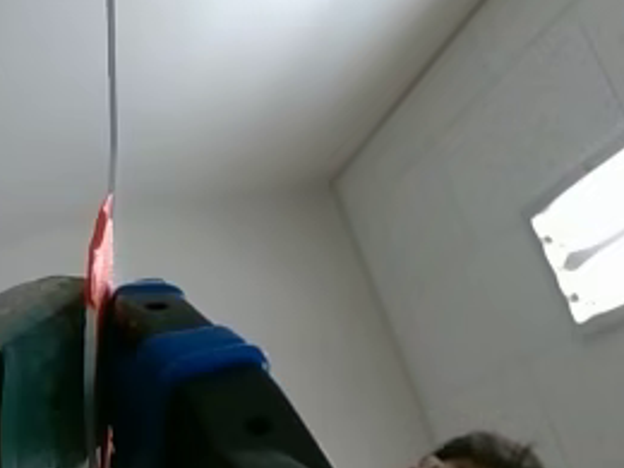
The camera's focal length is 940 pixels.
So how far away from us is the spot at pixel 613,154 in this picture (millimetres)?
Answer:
1895 mm
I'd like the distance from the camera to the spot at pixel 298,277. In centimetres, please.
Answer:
285.9 cm
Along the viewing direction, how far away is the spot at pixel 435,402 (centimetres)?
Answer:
270.1 cm
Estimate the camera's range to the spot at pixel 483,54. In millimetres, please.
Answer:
2182 mm
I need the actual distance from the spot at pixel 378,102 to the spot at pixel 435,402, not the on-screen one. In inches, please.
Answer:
33.9 in
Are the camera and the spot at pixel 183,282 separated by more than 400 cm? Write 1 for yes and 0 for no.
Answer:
0
